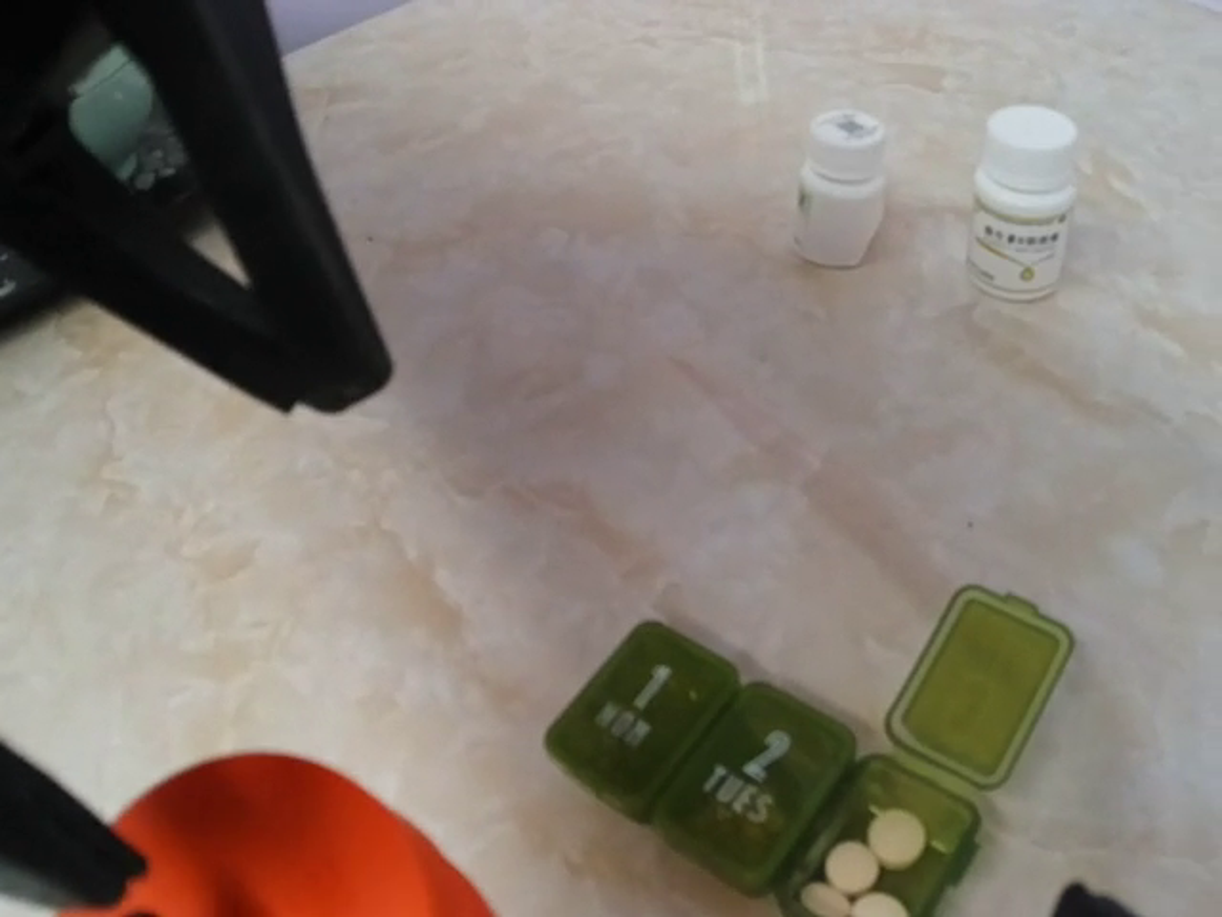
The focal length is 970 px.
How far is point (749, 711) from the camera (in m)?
0.203
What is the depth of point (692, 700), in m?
0.207
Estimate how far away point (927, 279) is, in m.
0.330
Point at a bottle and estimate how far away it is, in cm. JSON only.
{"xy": [1024, 176], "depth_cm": 28.3}
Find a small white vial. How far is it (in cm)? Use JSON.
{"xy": [842, 182], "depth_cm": 31.6}
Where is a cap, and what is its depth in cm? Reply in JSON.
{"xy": [1033, 138], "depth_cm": 27.8}
